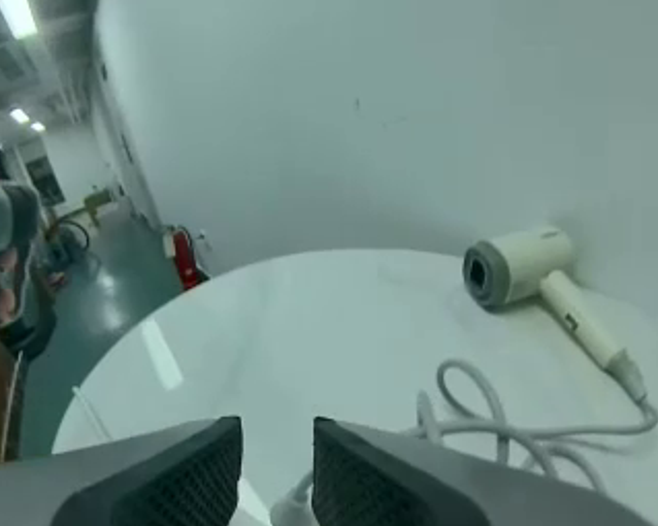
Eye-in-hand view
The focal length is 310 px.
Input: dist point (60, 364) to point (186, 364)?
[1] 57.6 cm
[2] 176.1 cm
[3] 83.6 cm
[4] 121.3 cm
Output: [2]
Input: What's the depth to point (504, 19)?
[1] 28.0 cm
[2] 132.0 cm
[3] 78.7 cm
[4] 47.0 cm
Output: [1]
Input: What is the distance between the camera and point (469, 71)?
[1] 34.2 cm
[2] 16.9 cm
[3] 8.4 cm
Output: [1]
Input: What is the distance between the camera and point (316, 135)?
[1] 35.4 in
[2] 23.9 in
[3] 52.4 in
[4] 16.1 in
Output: [2]
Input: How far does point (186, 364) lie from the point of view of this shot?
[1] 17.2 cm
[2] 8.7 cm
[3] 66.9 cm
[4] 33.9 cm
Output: [4]
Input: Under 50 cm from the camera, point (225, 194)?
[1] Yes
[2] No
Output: [2]
